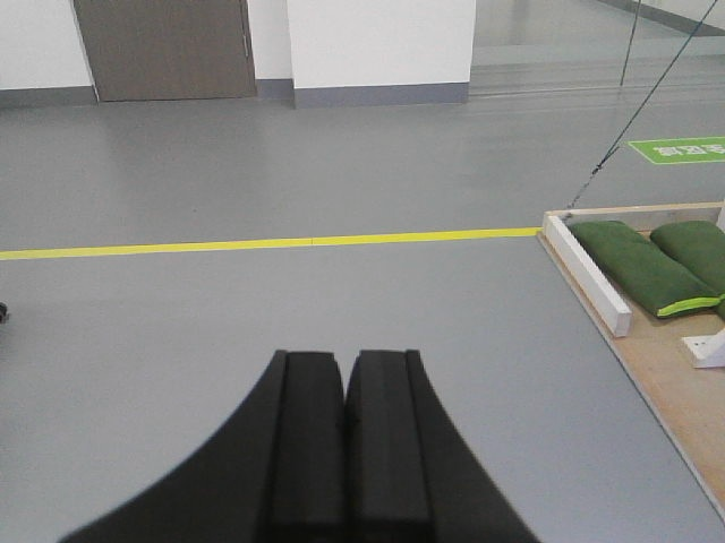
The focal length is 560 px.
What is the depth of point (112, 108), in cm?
322.7
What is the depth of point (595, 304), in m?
1.489
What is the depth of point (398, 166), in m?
2.377
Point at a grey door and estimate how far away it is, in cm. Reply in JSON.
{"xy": [164, 45], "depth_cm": 314.0}
